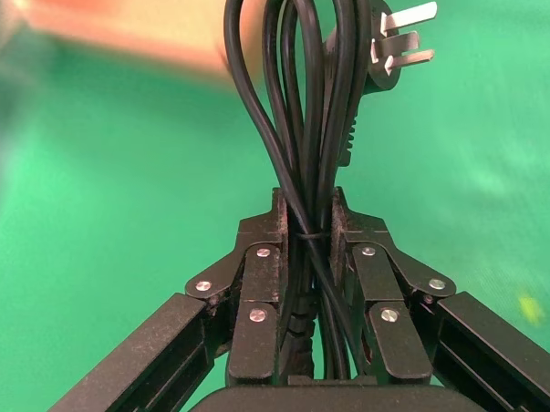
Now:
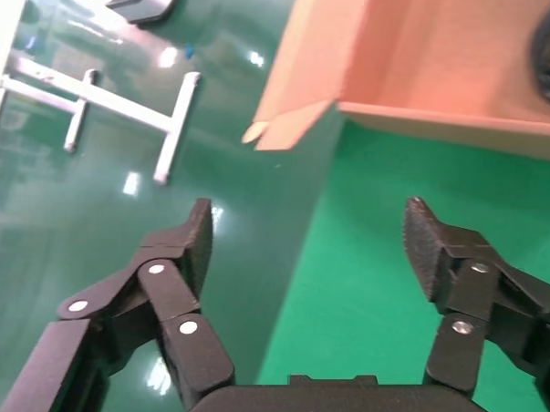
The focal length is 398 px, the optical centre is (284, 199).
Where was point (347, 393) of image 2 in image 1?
on the gripper
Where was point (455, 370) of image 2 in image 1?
on the gripper
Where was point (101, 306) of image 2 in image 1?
on the gripper
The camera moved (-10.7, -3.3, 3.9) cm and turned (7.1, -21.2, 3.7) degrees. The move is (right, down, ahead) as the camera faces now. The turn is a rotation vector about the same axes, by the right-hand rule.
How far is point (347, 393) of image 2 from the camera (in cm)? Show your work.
Match in image 1: it moves with the camera, so can't triangulate
Depth by eye ~ 7.1 cm
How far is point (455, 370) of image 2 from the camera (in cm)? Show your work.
Match in image 1: it moves with the camera, so can't triangulate
Depth by eye ~ 7.8 cm
